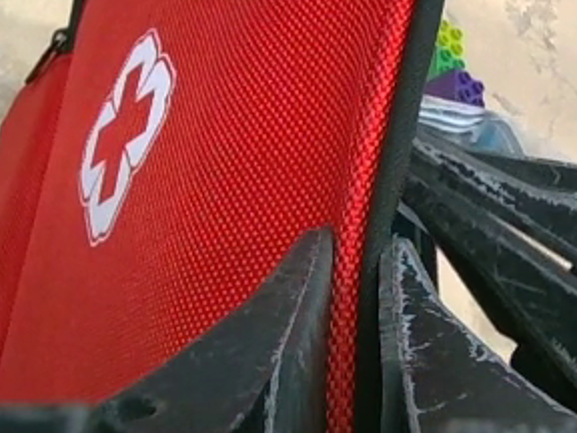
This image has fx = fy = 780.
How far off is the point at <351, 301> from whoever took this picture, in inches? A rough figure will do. 5 inches
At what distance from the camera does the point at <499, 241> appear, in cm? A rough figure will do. 16 centimetres
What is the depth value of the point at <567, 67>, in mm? 795 millimetres
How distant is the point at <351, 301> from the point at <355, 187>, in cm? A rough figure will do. 2 centimetres
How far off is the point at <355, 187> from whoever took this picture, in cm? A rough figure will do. 14 centimetres
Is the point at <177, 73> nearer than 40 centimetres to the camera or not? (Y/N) Y
